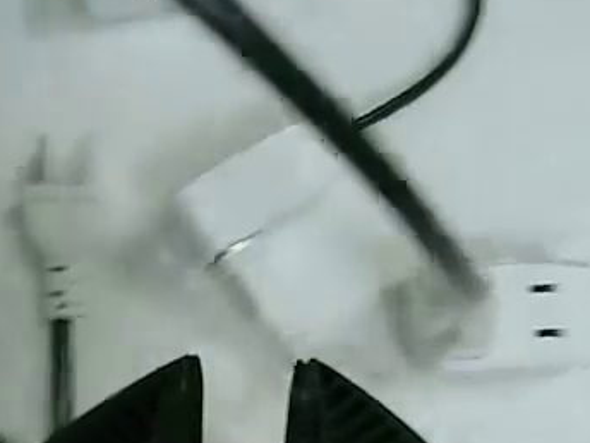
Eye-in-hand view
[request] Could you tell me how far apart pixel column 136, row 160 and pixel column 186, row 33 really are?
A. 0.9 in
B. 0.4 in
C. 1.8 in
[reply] C
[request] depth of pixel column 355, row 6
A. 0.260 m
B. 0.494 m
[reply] A
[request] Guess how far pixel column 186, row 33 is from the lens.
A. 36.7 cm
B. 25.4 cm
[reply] B
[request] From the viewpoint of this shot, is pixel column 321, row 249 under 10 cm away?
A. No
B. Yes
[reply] A
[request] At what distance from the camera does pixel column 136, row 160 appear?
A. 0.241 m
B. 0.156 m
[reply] A
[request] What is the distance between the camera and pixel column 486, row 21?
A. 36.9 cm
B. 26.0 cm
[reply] B
